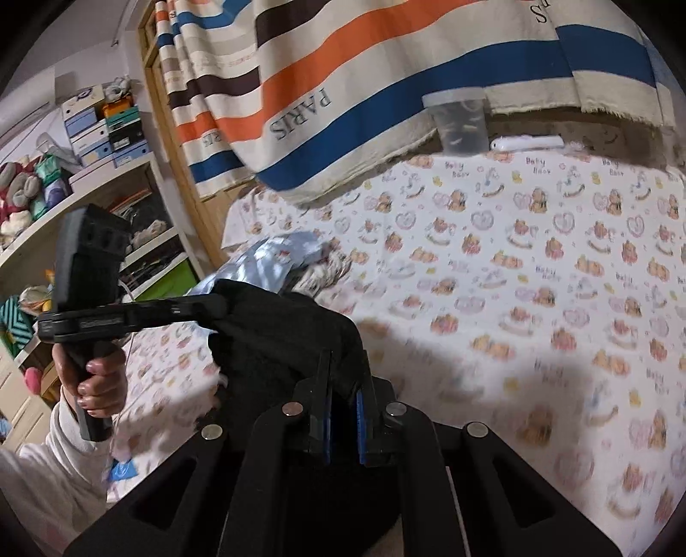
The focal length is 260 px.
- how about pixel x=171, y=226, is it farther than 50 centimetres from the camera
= yes
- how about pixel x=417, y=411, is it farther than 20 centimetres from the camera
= no
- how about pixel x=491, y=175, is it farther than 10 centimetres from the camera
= yes
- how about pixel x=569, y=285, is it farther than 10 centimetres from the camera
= yes
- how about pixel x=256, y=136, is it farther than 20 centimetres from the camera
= yes
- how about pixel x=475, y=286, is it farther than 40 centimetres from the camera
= no
